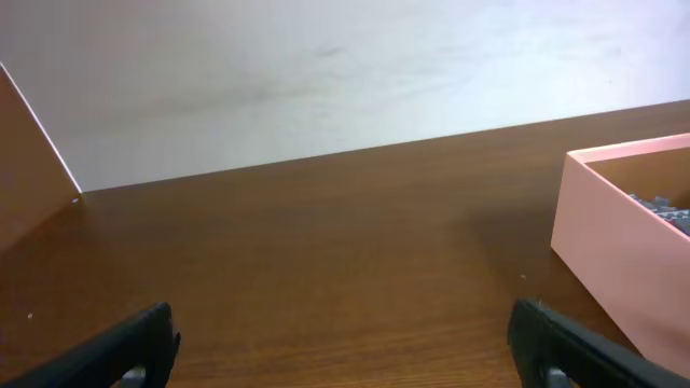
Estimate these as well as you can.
> Q: how far are the fingertips from the box at column 621, row 248?
Approximately 23.4 centimeters.
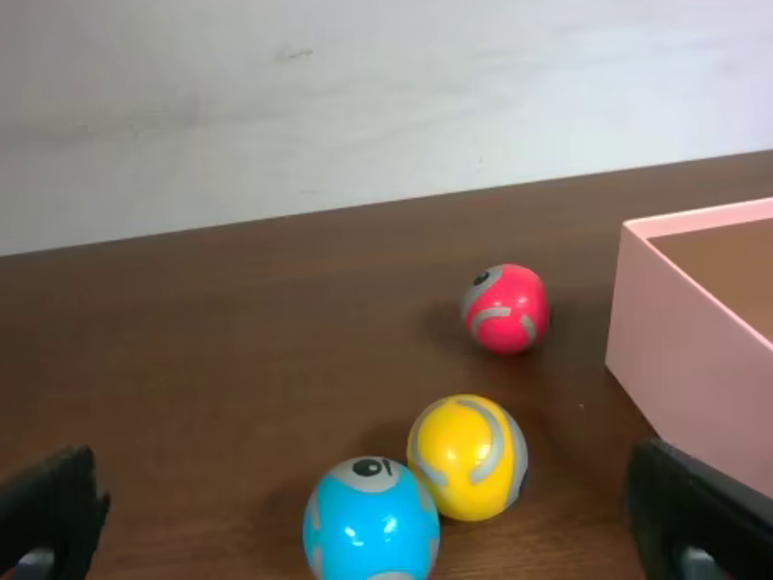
> Q: how far are the fingertips from the red ball at column 504, row 303?
Approximately 26.8 centimeters.
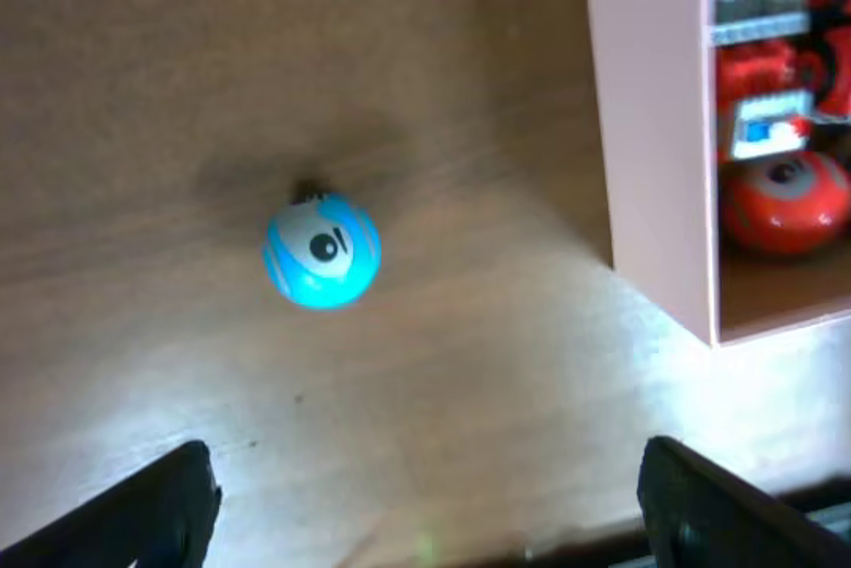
> Q: how far are the fingertips from the red ball at column 787, row 191?
Approximately 26.3 centimeters.
